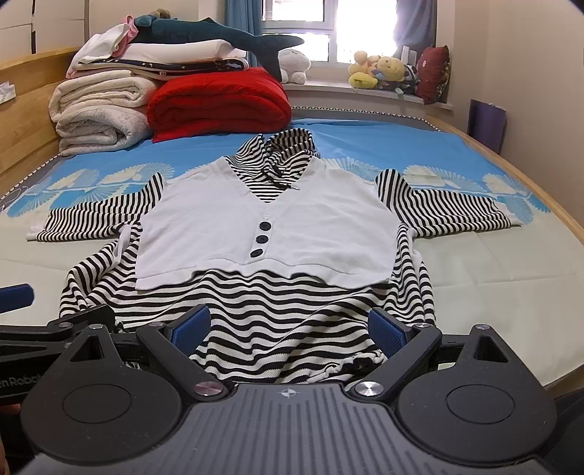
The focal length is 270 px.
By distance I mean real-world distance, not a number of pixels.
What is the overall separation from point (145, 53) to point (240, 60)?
1.387 feet

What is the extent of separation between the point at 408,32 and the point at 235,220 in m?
1.919

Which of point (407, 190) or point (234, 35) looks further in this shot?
point (234, 35)

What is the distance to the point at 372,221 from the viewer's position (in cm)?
48.0

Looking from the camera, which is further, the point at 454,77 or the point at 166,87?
the point at 454,77

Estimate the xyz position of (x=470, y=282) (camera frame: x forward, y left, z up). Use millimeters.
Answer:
(349, -277, -57)

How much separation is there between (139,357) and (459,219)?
1.847 feet

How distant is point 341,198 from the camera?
1.798ft

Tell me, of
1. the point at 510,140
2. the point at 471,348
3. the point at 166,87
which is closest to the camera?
the point at 471,348

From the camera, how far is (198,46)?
0.818 meters

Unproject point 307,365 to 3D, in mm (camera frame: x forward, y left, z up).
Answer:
(253, -17, -119)

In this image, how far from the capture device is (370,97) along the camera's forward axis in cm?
128.1

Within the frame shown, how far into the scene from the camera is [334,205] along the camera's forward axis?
20.64 inches

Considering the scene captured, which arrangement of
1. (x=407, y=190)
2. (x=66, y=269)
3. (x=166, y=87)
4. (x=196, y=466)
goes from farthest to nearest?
(x=166, y=87) → (x=407, y=190) → (x=66, y=269) → (x=196, y=466)

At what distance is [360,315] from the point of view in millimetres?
304

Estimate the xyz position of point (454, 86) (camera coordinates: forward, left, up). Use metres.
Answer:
(1.143, -0.932, 0.899)

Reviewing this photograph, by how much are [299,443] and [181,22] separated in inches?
54.86

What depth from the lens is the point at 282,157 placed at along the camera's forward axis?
2.248ft

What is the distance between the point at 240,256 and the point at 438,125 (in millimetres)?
1327

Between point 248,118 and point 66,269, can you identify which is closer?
point 66,269

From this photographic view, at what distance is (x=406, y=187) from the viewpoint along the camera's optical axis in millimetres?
556

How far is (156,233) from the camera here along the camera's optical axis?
0.441 meters

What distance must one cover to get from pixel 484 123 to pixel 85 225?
5.408 ft
